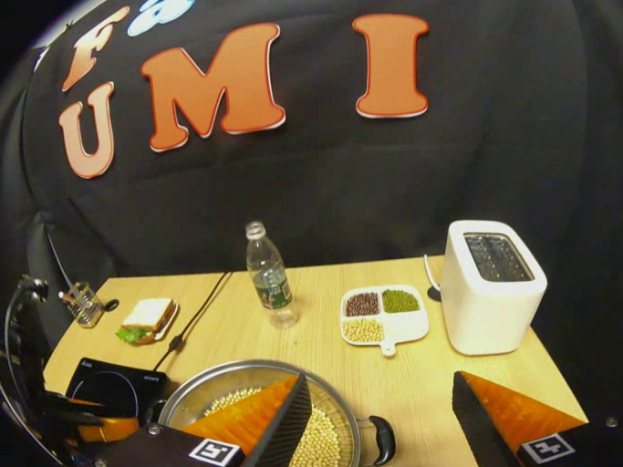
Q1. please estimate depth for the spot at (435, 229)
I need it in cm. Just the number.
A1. 73.3

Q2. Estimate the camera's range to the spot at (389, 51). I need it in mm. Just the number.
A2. 546

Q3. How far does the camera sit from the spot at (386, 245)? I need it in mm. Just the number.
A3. 775

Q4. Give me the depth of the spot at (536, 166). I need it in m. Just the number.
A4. 0.592

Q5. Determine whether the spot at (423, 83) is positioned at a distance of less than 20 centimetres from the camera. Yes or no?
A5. No

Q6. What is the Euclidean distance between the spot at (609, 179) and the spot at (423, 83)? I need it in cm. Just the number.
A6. 53.5

